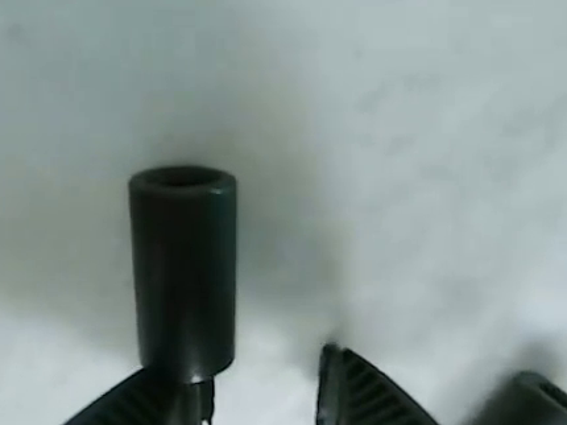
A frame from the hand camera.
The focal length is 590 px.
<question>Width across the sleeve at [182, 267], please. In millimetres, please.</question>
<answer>Looks like 18 mm.</answer>
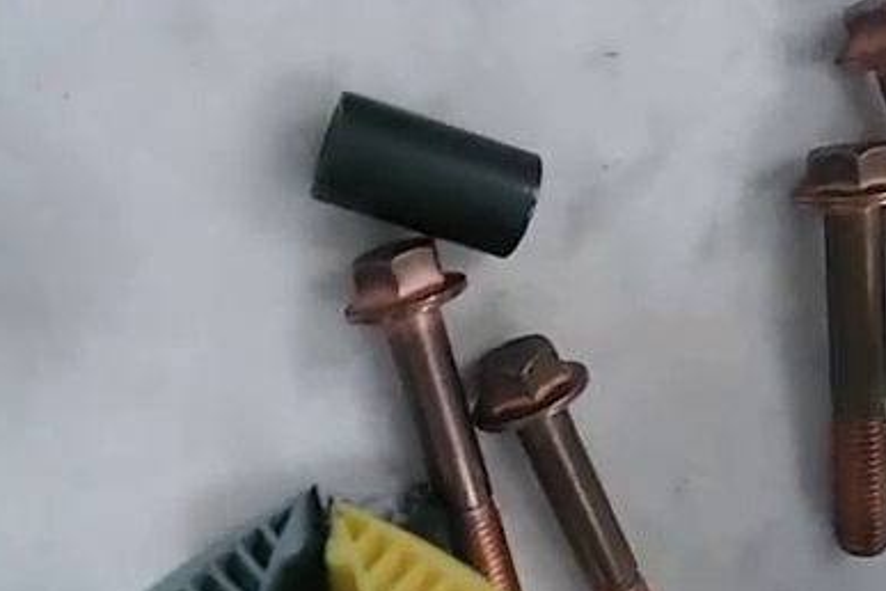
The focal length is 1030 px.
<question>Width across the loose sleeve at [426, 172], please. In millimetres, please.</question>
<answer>Looks like 18 mm.</answer>
